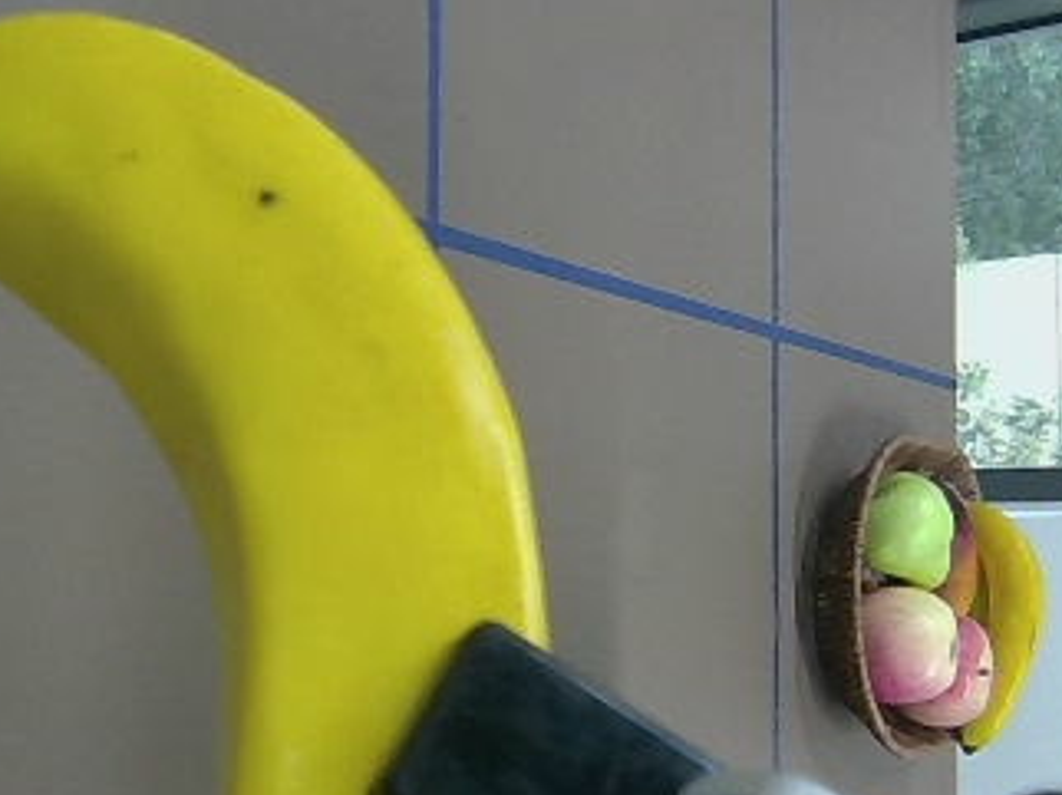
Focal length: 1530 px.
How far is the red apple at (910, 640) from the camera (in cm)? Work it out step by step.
Real size ≈ 7.6 cm
Endpoints: (910, 588), (910, 700)
Size in the image = 700 - 588 = 112 px
Distance from the camera = focal length · real size / size in the image = 1530 · 7.6 / 112 = 103.8 cm
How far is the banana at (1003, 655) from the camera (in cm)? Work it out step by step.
Real size ≈ 16.4 cm
Endpoints: (1000, 732), (1009, 518)
Size in the image = √((1009 - 1000)² + (732 - 518)²) = 214 px
Distance from the camera = focal length · real size / size in the image = 1530 · 16.4 / 214 = 117.3 cm
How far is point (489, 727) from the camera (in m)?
0.14
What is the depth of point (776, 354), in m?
1.00
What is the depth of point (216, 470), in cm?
16.7
